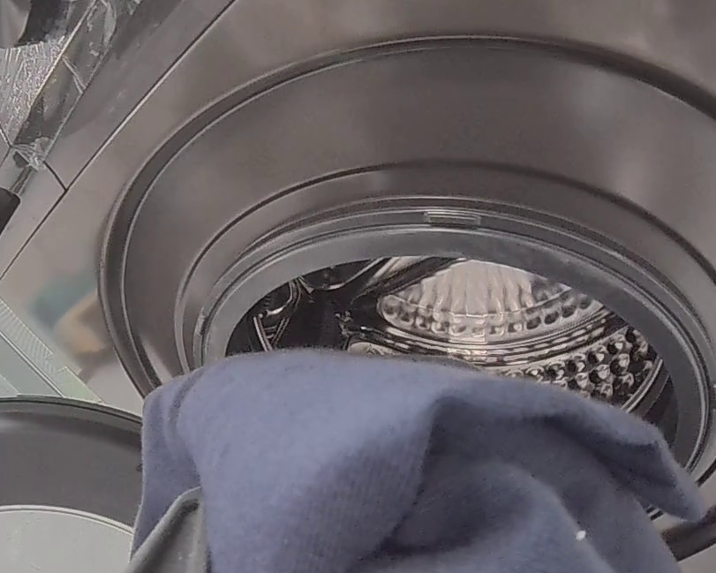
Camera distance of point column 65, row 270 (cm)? around 27.0cm
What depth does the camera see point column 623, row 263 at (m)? around 0.180m
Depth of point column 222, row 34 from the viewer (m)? around 0.148m
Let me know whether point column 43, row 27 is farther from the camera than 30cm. nope
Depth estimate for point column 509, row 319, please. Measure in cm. around 57.3cm
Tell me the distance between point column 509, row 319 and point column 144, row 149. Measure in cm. around 48.8cm
